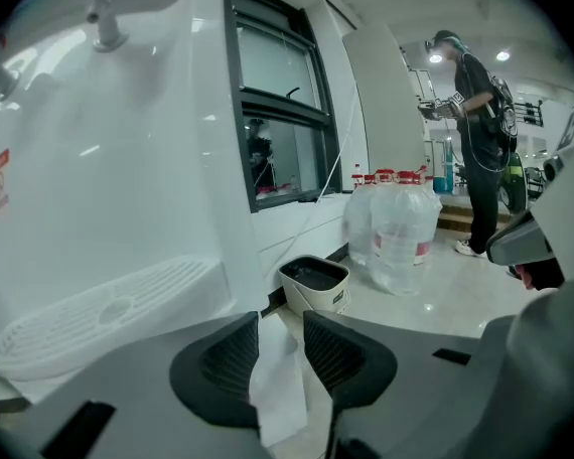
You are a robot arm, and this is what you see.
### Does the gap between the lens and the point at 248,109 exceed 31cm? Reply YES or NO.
YES

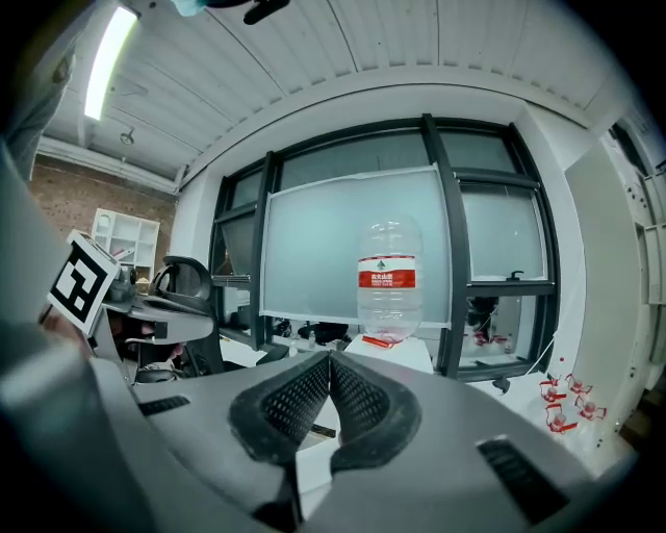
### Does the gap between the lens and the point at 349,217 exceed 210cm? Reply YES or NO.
NO

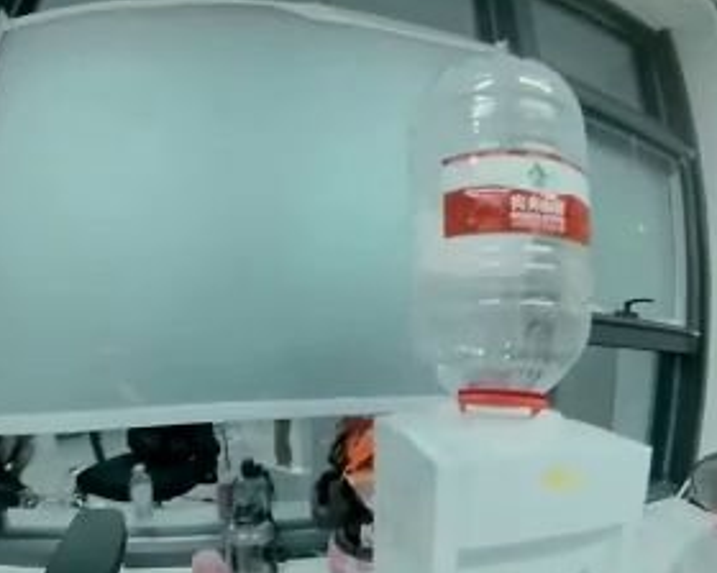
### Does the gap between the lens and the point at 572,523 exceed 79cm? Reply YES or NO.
NO

